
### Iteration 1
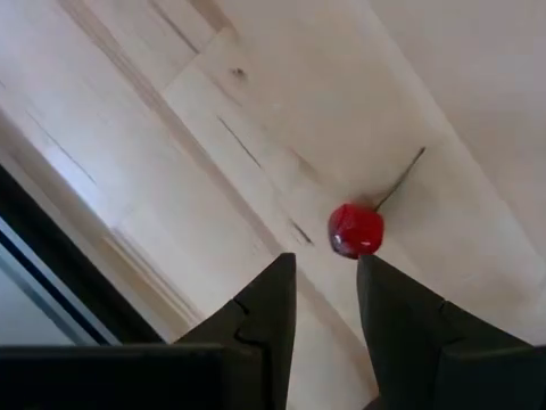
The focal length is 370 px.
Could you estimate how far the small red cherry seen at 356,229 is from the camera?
around 144 mm
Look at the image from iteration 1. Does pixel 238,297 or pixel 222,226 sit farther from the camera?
pixel 222,226

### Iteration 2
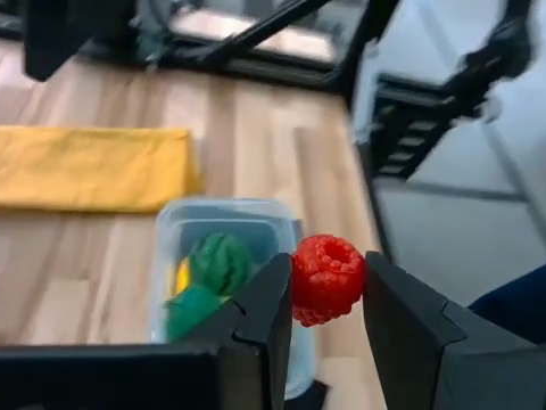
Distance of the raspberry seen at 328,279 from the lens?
around 95 mm
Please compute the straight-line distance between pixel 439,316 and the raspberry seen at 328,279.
around 34 mm

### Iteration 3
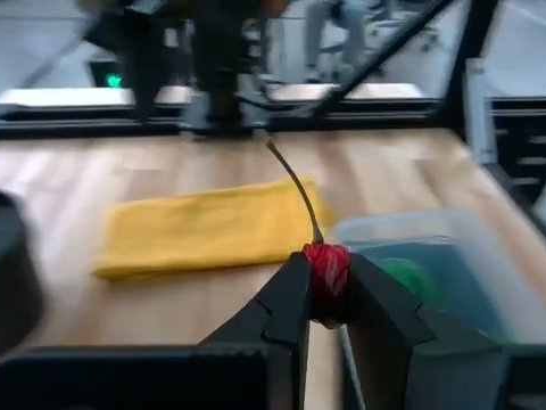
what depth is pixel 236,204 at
around 437 mm
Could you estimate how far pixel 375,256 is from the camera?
around 302 mm
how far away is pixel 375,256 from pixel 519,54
around 3602 mm
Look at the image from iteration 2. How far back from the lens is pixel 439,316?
around 66 mm
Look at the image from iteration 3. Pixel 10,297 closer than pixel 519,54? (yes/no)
yes
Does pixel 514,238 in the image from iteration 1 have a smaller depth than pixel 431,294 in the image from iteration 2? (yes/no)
no
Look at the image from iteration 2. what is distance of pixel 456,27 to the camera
around 2897 mm
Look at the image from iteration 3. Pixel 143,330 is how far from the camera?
around 322 mm
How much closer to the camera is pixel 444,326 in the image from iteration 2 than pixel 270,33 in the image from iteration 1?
83 mm
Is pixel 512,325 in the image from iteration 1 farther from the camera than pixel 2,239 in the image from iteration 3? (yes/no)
no
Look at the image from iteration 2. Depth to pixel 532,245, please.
around 1766 mm
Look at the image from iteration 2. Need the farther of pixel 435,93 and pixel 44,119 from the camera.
pixel 435,93
